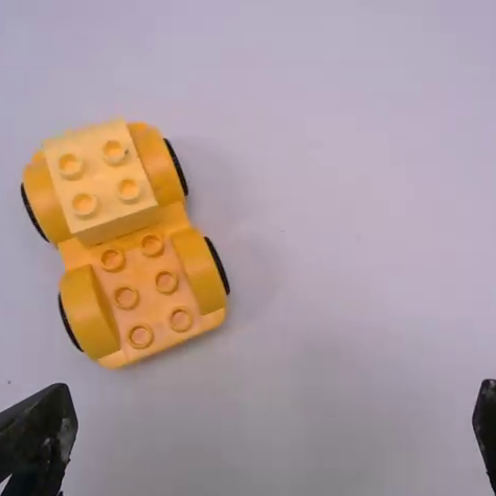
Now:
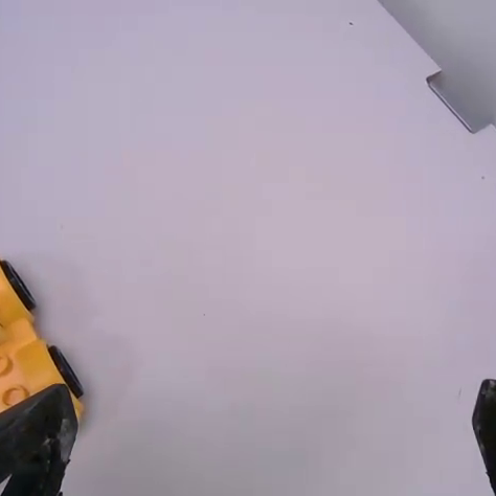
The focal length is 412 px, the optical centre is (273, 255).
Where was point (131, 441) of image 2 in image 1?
[268, 354]
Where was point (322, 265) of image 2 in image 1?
out of view
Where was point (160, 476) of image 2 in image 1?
[294, 398]
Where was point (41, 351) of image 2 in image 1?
[197, 237]
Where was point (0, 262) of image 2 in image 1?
[163, 139]
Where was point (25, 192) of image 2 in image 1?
[186, 74]
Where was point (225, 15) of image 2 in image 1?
out of view
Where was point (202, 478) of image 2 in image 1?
[337, 411]
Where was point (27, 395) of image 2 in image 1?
[178, 281]
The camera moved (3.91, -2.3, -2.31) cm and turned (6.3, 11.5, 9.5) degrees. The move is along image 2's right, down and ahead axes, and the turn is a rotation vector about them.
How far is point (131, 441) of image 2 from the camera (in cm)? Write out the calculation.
In image 1: (268, 354)
Lens distortion: small
With the camera's turn undone = (268, 354) rotated by (-6.3, -11.5, -9.5) degrees = (204, 412)
Disparity in x = 204 − 131 = 73 px
Pixels from centre = 204 − 273 = -69 px
Depth = (focal length × move right − pixels from centre × move ahead) ÷ disparity = (412 × 3.91 − (-69) × (-2.31)) ÷ 73 = (1610.92 − 159.39) ÷ 73 = 1451.53 ÷ 73 = 19.9 cm
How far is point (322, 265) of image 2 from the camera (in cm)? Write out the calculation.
In image 1: out of view, so can't triangulate
Depth by eye ≈ 25.9 cm
